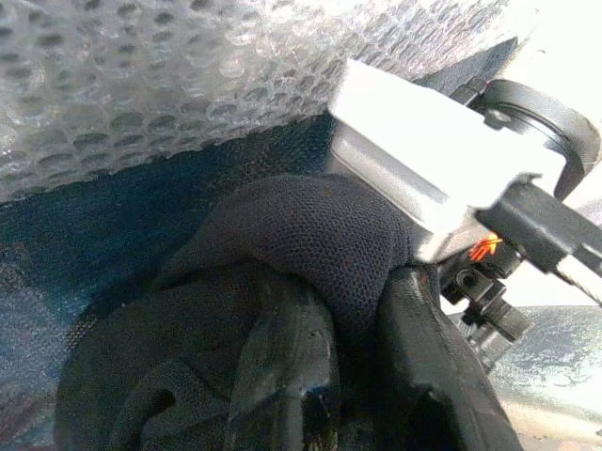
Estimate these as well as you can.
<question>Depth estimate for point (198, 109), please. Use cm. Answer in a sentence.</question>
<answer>The estimated depth of point (198, 109) from the camera is 10.8 cm.</answer>
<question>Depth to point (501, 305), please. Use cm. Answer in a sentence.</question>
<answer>From where the picture was taken, point (501, 305) is about 16.5 cm away.</answer>
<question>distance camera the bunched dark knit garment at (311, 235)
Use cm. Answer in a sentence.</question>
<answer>The bunched dark knit garment at (311, 235) has a depth from the camera of 7.1 cm.</answer>
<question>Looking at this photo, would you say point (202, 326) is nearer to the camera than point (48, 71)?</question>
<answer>Nope.</answer>
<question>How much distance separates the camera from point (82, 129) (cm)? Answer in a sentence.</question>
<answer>The distance between the camera and point (82, 129) comes out to 9.3 cm.</answer>
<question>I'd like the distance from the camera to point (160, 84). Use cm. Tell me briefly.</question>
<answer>Point (160, 84) lies at roughly 9.3 cm from the camera.</answer>
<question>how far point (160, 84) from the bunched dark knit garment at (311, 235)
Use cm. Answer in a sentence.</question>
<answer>The distance from point (160, 84) to the bunched dark knit garment at (311, 235) is 5.6 cm.</answer>
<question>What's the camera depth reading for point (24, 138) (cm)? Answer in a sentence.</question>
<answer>The distance between the camera and point (24, 138) comes out to 8.7 cm.</answer>
